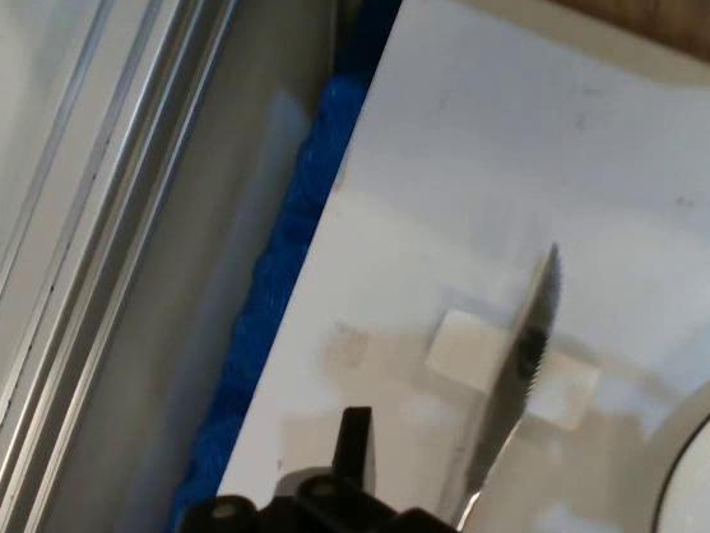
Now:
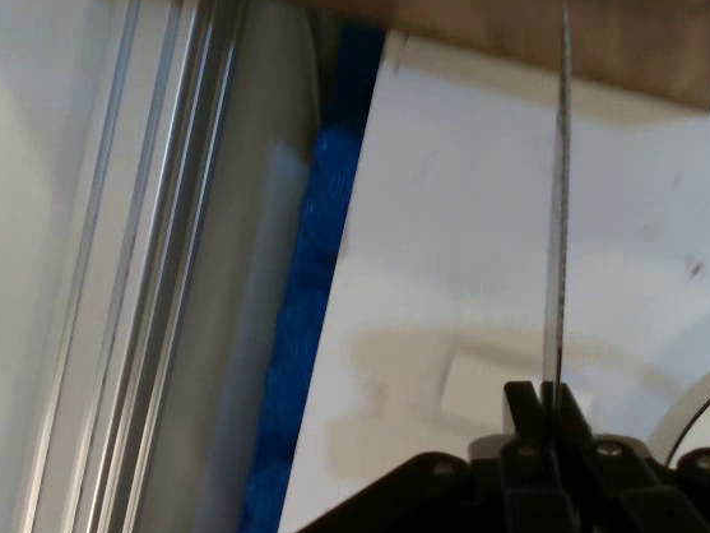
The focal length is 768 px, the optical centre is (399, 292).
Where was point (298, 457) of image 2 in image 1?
[258, 403]
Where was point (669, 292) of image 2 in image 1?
[694, 275]
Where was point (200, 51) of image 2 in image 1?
out of view
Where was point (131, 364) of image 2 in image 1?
[89, 278]
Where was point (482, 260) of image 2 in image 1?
[492, 214]
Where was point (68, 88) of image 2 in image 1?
out of view
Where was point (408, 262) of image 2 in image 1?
[411, 205]
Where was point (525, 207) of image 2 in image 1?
[549, 161]
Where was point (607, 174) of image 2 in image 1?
[644, 136]
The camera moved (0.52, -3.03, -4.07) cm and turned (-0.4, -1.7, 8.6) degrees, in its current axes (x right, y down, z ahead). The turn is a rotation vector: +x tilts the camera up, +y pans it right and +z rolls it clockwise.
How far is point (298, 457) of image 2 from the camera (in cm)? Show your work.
Match in image 1: (258, 403)
Lens distortion: small
Corrected for the turn = (258, 403) rotated by (0.4, 1.7, -8.6) degrees = (299, 415)
Disparity in y = 415 − 457 = -42 px
Pixels from centre = 415 − 292 = 123 px
Depth = (focal length × move down − pixels from centre × move ahead) ÷ disparity = (768 × (-3.03) − 123 × (-4.07)) ÷ (-42) = (-2327.04 − (-500.61)) ÷ (-42) = -1826.43 ÷ (-42) = 43.5 cm
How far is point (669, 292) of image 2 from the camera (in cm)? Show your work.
Match in image 1: (694, 275)
Lens distortion: small
Corrected for the turn = (694, 275) rotated by (0.4, 1.7, -8.6) degrees = (714, 223)
Disparity in y = 223 − 292 = -69 px
Pixels from centre = 223 − 292 = -69 px
Depth = (focal length × move down − pixels from centre × move ahead) ÷ disparity = (768 × (-3.03) − (-69) × (-4.07)) ÷ (-69) = (-2327.04 − 280.83) ÷ (-69) = -2607.87 ÷ (-69) = 37.8 cm
